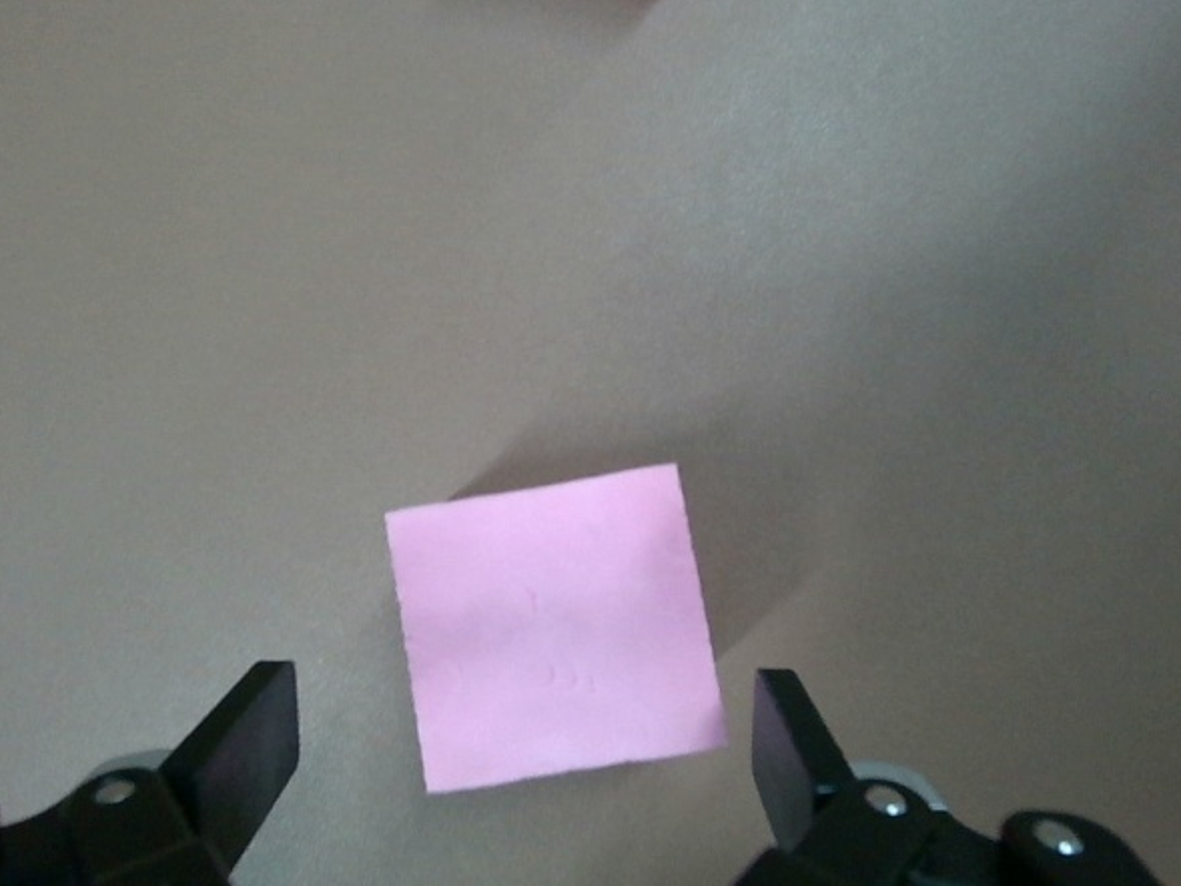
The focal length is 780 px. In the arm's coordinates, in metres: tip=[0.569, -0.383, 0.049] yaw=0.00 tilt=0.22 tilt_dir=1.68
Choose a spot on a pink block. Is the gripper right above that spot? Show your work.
Pink block: at (552, 624)
Spot straight below the gripper: (526, 707)
Gap right in the image ≈ 0.006 m
Gap up in the image ≈ 0.017 m
Image right, in the arm's axes = (cos(yaw), sin(yaw)) = (cos(0.00), sin(0.00)) = (1.000, 0.000)
Image up, in the arm's axes = (-sin(yaw), cos(yaw)) = (0.000, 1.000)
Move = gap right · image right + gap up · image up = 0.006 · (1.000, 0.000) + 0.017 · (0.000, 1.000) = (0.006, 0.017) m
Target = tip + move = (0.569, -0.383) + (0.006, 0.017) = (0.575, -0.366) m
Length of the move = √(0.006² + 0.017²) = 0.018 m
Lined up (within 0.02 m)? 0.018 < 0.02, so yes
